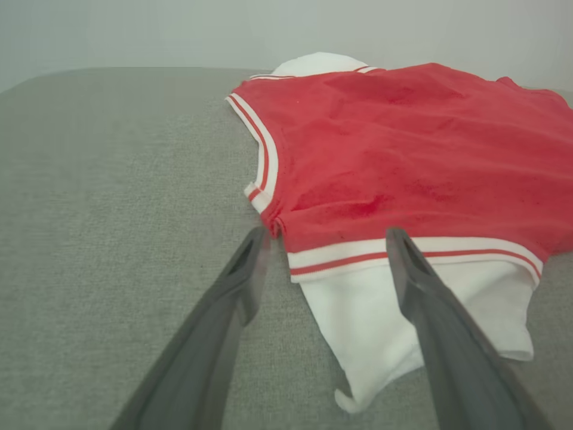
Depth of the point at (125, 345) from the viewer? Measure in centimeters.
Somewhere near 14.2 cm.
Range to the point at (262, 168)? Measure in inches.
8.7 in or so.
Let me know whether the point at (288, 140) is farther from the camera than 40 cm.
no
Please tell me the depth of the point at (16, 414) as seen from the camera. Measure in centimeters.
Roughly 12.2 cm.
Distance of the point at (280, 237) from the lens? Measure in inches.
7.1 in or so.
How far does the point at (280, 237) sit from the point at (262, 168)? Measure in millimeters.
Roughly 66 mm.
